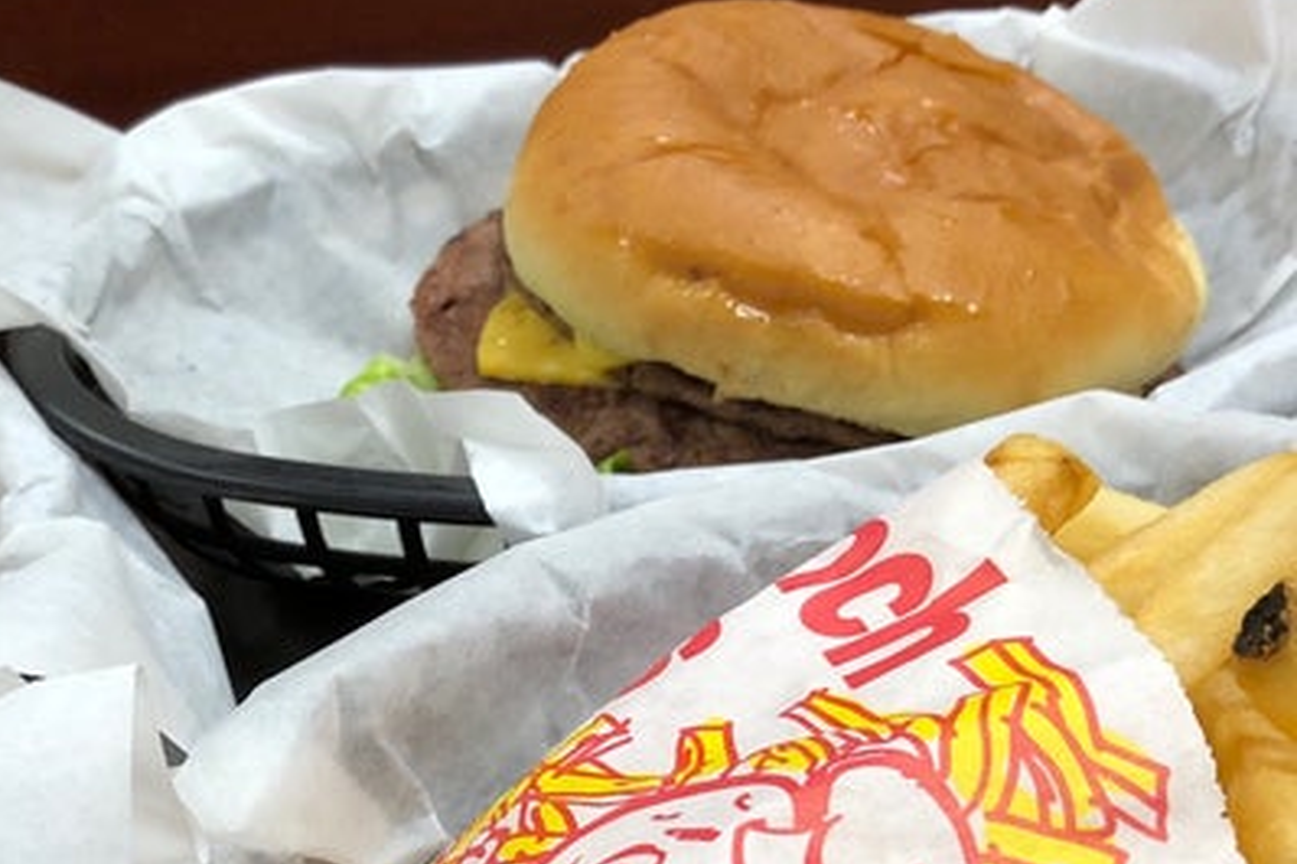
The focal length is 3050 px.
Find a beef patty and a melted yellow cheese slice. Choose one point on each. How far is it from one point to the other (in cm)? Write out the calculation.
Beef patty: at (617, 405), depth ≈ 46.7 cm
Melted yellow cheese slice: at (539, 347), depth ≈ 47.4 cm
Offset across the image ≈ 1.5 cm
Depth offset = 47.4 − 46.7 = 0.7 cm
Distance = √(offset across the image² + depth offset²) = √(1.5² + 0.7²) = 1.7 cm
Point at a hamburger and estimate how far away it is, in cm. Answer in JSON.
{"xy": [806, 246], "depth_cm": 45.0}
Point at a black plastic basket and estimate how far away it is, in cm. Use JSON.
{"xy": [249, 487], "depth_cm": 42.8}
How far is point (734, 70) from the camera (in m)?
0.489
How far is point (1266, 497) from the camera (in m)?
0.337
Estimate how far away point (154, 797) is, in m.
0.354
